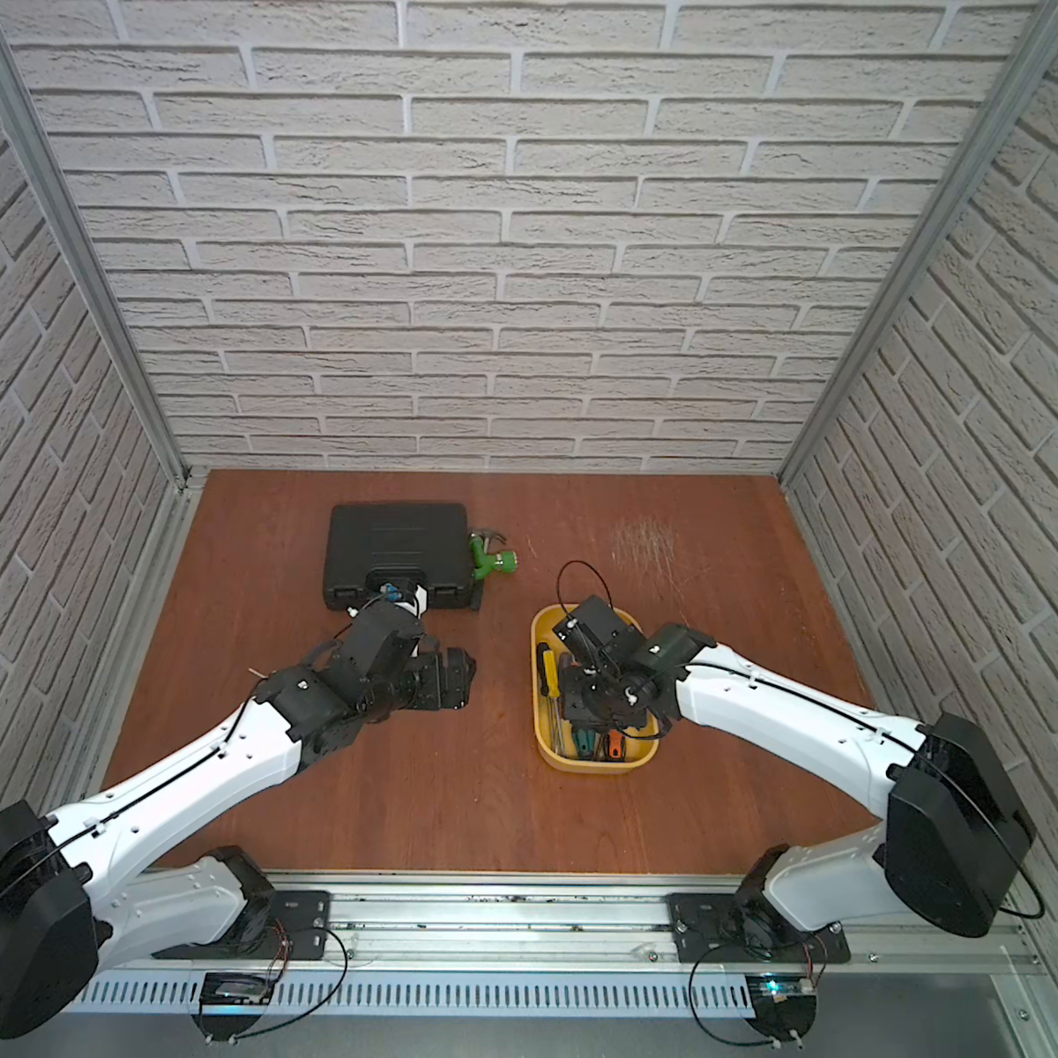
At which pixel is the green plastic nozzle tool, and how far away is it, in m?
(485, 563), 1.066 m
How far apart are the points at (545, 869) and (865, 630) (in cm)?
66.5
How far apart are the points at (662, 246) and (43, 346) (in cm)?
87.2
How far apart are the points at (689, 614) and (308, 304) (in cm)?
78.3
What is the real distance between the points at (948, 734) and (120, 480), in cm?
112.2
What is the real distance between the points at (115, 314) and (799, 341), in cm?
109.2
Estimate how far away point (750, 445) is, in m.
1.219
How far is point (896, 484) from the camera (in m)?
0.971
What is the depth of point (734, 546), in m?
1.127
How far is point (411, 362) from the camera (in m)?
1.083
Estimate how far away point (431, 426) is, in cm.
118.4
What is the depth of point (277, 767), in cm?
52.8
